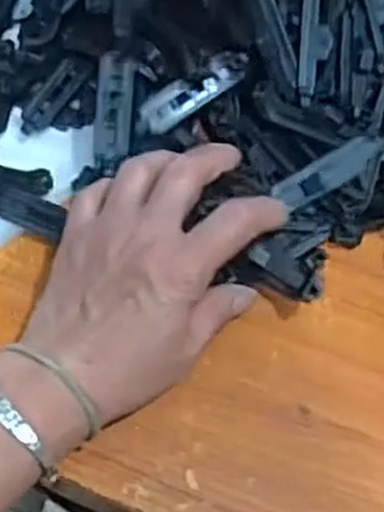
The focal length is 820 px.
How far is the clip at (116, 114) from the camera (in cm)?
45.4
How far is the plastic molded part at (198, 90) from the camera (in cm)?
45.0
